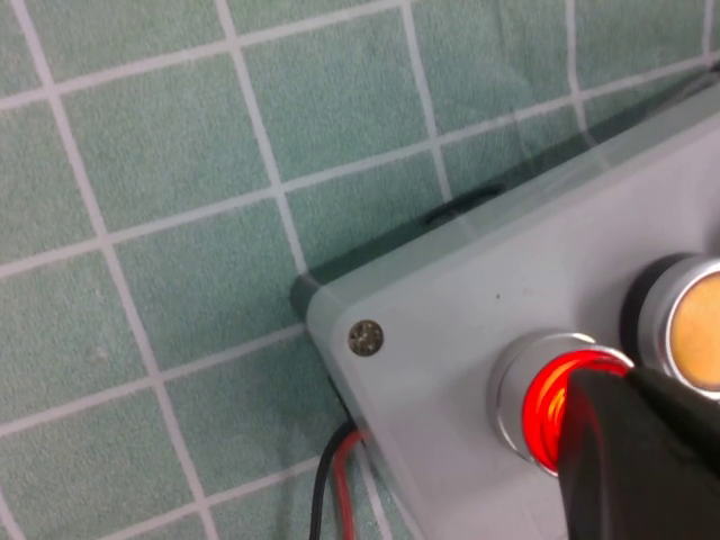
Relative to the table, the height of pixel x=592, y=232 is 6.5 cm.
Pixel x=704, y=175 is 6.6 cm above the table.
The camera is 18.5 cm above the table.
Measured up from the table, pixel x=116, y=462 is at 0.0 cm.
